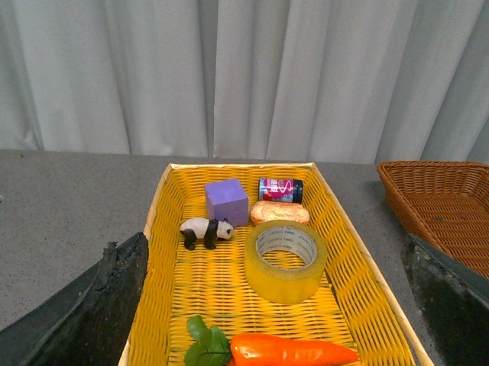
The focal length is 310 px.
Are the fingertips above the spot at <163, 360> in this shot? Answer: yes
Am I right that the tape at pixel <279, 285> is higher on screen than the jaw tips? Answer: no
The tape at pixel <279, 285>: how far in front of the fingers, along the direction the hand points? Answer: approximately 18.3 cm
